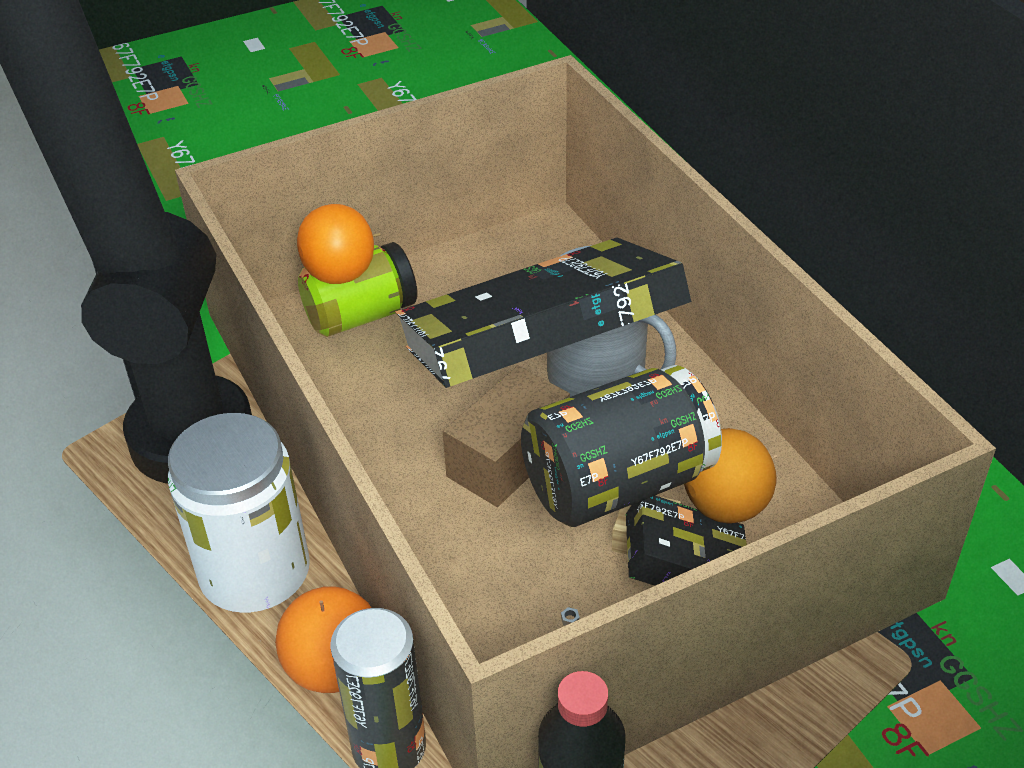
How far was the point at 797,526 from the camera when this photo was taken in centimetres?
86.0

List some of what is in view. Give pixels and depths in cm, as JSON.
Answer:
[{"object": "box", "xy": [496, 436], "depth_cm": 107.5}, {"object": "jar", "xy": [620, 443], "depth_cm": 91.0}]

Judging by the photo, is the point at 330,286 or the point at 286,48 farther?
the point at 286,48

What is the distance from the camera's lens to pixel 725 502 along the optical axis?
0.985 m

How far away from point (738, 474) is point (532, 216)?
49.3 cm

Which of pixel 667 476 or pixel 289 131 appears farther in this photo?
pixel 289 131

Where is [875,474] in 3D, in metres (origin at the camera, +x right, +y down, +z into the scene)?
(0.285, 0.071, 1.034)

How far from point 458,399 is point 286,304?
21.9cm

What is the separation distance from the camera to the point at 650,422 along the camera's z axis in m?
0.920

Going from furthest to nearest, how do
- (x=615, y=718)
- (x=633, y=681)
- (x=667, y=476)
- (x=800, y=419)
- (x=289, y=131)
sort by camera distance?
(x=289, y=131) → (x=800, y=419) → (x=667, y=476) → (x=633, y=681) → (x=615, y=718)

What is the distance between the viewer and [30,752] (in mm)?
1708

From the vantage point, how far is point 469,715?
0.814 metres

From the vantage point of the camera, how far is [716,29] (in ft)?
4.863

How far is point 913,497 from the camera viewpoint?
89.3cm

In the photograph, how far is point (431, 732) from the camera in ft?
3.114

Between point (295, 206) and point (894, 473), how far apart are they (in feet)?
1.952

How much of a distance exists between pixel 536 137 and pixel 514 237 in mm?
105

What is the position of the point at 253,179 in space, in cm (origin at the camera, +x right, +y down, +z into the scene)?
(-23.5, -18.6, 120.0)
